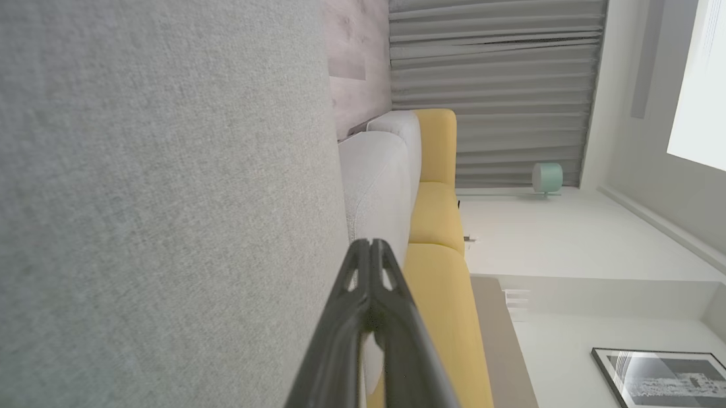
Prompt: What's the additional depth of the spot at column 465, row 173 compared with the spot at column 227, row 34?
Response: Approximately 3.46 metres

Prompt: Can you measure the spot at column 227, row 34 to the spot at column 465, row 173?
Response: Approximately 3.68 metres

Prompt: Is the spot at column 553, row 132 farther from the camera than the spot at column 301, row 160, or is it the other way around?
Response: The spot at column 553, row 132

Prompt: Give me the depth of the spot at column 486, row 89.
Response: Approximately 3.35 metres

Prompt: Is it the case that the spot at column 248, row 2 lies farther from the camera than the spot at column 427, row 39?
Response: No

